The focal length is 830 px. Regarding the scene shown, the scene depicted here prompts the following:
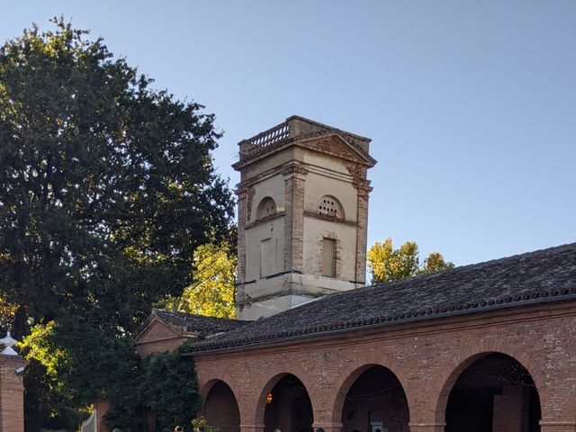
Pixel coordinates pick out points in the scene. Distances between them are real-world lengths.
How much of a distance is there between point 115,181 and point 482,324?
1830cm

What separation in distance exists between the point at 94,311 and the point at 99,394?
356 centimetres

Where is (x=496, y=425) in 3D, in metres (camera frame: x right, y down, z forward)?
(4.60, 4.62, 18.44)

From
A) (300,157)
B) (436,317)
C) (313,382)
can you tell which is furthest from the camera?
(300,157)

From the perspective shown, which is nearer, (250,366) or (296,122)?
(250,366)

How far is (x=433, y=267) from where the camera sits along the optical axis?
149 ft

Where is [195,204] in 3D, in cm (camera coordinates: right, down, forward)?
(-373, -45, 3375)

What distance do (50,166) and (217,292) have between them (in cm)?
2129

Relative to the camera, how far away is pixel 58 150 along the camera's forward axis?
28.6 metres

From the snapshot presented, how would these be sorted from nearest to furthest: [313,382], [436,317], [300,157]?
1. [436,317]
2. [313,382]
3. [300,157]

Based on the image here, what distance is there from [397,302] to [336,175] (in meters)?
10.5

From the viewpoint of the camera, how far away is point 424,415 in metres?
17.0

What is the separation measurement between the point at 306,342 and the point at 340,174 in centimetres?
1021

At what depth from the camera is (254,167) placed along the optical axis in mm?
30453

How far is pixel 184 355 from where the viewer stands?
24781 mm

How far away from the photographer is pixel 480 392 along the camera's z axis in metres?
19.3

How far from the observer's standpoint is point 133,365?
2681 cm

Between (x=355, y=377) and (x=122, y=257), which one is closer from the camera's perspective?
(x=355, y=377)

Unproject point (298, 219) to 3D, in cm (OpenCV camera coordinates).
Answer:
(35, 11, 2820)

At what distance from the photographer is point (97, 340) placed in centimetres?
2691

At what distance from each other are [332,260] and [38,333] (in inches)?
404

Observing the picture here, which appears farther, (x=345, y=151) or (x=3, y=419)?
(x=345, y=151)

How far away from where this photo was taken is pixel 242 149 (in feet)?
102
